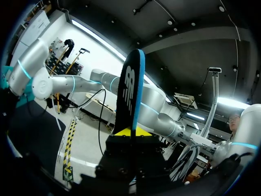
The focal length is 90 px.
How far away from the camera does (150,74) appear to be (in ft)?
11.016

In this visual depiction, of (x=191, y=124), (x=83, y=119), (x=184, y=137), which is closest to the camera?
(x=184, y=137)

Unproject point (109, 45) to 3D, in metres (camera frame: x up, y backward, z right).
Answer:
(1.804, -2.578, -0.803)

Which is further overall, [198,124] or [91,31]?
[198,124]

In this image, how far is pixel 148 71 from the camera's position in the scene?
3.286m

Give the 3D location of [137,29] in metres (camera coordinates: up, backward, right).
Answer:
(2.071, -2.065, 0.154)

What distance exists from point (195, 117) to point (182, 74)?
106.13 inches

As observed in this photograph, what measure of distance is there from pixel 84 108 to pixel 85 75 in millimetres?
1206

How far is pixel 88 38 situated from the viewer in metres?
2.372

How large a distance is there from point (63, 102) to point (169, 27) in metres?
3.424

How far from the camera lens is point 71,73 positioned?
208.9cm

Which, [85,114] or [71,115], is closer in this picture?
[71,115]

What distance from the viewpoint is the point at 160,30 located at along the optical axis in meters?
1.669

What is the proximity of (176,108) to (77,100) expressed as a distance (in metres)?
4.951

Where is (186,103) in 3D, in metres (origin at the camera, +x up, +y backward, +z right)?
(-0.341, -3.480, 2.542)

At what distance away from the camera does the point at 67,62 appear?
2061mm

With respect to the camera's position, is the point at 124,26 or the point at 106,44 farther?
the point at 106,44

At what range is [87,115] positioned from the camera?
9.555 feet

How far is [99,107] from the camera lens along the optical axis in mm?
3040

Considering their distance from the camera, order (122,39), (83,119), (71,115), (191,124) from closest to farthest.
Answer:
(71,115)
(83,119)
(122,39)
(191,124)

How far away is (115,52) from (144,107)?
3.080 m

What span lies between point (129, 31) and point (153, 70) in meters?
1.801

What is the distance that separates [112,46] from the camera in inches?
103.28
